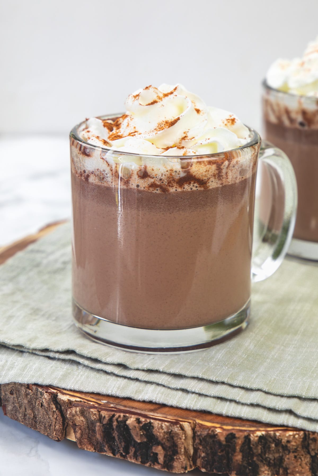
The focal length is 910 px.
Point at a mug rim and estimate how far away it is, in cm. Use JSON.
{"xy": [108, 149], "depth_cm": 38.4}
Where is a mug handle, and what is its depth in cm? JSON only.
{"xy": [278, 213], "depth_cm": 48.8}
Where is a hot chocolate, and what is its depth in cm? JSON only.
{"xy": [164, 222], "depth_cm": 38.7}
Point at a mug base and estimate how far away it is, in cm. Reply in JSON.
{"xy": [158, 335], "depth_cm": 40.5}
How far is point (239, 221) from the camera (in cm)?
40.8
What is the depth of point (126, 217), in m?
0.390
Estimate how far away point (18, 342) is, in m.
0.412
